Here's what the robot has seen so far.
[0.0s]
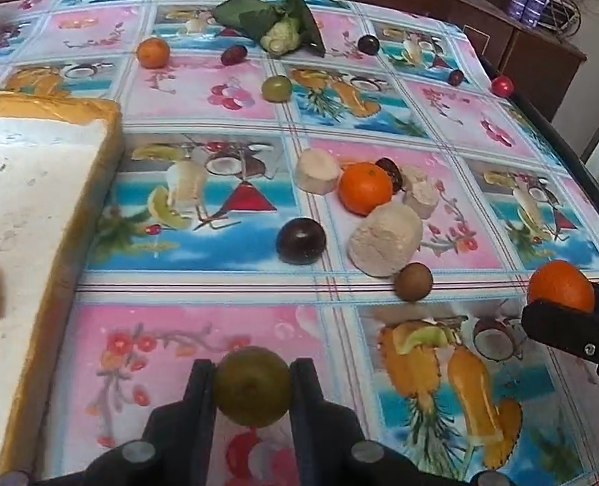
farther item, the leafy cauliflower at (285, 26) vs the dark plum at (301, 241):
The leafy cauliflower
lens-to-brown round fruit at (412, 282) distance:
22.1 centimetres
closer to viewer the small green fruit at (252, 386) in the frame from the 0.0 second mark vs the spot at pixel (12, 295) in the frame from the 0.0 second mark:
The small green fruit at (252, 386) in the frame from the 0.0 second mark
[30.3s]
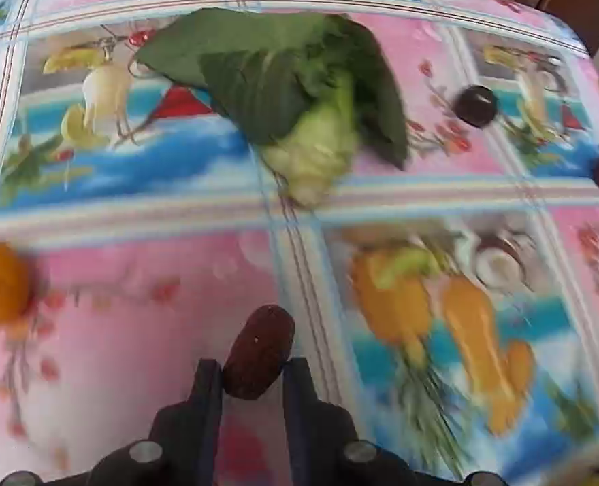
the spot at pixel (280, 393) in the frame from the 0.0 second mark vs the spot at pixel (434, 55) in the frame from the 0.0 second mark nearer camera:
The spot at pixel (280, 393) in the frame from the 0.0 second mark
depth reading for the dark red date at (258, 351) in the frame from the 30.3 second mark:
11.4 centimetres
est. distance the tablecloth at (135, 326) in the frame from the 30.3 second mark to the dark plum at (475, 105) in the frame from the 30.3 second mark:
21.5 centimetres
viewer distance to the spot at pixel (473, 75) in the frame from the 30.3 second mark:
25.3 centimetres
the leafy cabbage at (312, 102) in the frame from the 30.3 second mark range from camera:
15.6 centimetres
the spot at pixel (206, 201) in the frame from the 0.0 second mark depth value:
25.4 centimetres
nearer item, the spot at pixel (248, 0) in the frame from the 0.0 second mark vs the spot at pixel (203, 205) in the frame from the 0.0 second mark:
The spot at pixel (203, 205) in the frame from the 0.0 second mark
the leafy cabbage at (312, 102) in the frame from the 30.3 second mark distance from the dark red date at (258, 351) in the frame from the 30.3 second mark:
9.6 centimetres
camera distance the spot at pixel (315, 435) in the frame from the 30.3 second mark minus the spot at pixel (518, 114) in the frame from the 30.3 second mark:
-17.2 centimetres
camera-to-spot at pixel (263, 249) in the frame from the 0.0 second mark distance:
23.7 centimetres
